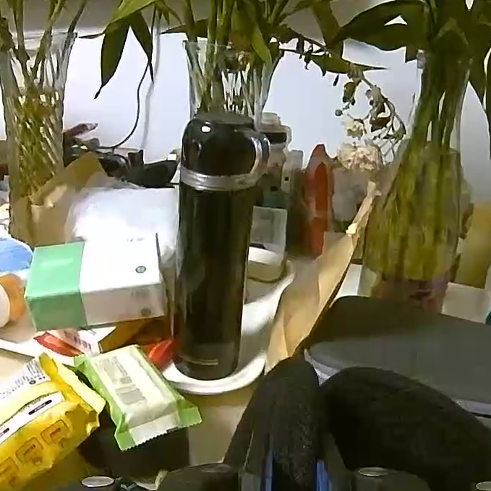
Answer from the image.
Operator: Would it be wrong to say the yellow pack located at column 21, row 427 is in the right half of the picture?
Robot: yes
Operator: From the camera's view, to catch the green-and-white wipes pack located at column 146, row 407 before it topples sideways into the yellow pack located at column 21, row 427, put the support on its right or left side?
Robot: left
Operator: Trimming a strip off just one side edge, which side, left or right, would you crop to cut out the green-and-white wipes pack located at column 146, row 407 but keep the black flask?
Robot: left
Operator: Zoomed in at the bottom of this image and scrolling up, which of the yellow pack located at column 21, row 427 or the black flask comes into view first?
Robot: the yellow pack
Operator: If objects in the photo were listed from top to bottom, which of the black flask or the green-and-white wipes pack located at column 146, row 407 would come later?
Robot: the green-and-white wipes pack
